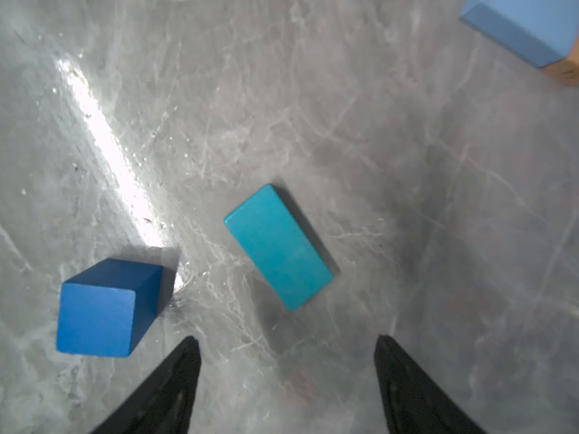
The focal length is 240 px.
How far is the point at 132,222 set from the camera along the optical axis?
0.125m

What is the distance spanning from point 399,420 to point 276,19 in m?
0.170

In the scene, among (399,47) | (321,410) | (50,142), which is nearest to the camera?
(50,142)

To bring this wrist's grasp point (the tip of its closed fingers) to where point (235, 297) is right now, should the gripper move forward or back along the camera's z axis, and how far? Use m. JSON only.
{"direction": "forward", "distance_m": 0.046}

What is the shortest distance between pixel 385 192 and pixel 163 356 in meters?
0.159

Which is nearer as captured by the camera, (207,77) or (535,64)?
(207,77)

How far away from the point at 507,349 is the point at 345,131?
0.602ft

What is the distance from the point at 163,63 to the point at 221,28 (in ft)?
0.112

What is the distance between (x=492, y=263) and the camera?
17.0 cm

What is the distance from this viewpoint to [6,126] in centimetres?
10.9

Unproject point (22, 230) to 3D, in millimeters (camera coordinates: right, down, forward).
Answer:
(-138, 7, 115)

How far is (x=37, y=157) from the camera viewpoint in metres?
0.113

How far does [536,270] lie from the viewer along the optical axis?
178 millimetres

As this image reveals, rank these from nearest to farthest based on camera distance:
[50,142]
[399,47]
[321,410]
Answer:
[50,142]
[399,47]
[321,410]

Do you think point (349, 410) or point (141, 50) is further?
point (349, 410)

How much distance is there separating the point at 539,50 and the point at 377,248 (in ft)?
0.444

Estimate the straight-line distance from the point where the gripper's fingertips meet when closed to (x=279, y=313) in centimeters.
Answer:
5.3

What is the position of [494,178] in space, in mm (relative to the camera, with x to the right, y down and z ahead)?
(128, -22, 163)

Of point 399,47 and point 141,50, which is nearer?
point 141,50

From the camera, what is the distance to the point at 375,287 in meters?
0.157

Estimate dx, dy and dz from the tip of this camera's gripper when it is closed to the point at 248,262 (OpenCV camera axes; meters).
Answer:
(-0.022, -0.026, 0.045)

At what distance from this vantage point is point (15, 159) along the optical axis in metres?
0.111

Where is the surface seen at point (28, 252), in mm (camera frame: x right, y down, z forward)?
(-136, 17, 117)

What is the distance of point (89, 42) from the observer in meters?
0.112

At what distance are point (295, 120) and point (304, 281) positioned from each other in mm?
82

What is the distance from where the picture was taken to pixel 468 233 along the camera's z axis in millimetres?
164

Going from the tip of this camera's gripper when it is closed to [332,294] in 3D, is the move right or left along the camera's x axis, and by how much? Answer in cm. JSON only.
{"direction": "right", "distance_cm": 2.8}
